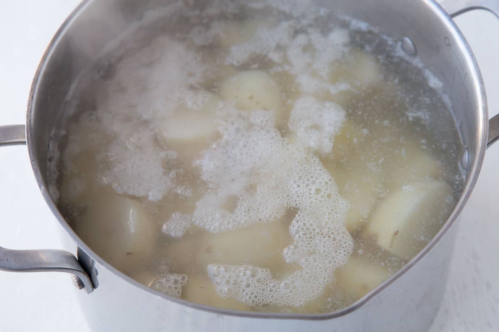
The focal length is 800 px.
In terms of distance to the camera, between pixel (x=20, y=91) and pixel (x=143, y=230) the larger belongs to pixel (x=20, y=91).
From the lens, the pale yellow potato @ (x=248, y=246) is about 44.5 cm away.
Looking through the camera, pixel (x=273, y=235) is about 45.0 cm away.
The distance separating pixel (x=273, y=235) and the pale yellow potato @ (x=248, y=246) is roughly 1.6 cm.
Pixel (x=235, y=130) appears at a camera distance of 49.4 cm.
